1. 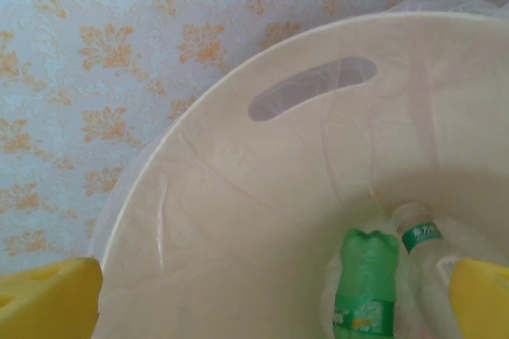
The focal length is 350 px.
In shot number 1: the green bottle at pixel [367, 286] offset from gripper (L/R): right: 3.5 inches
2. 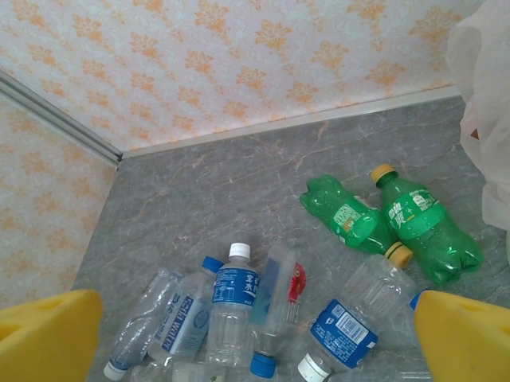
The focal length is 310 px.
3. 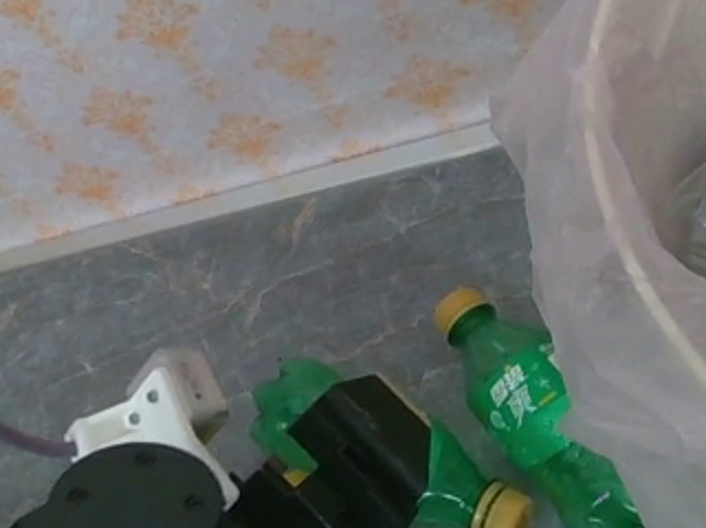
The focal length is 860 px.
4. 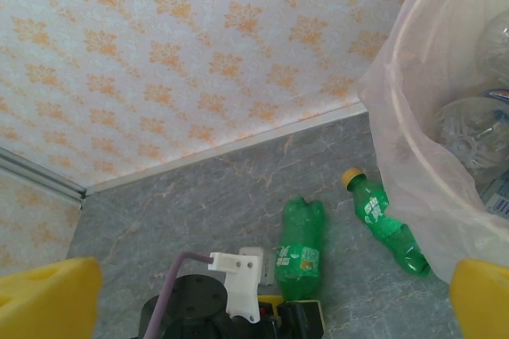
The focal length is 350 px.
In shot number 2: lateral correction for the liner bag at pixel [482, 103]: right
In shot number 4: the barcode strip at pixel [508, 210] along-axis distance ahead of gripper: 5.8 inches
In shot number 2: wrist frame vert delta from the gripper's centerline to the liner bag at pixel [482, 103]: up: 1.7 inches
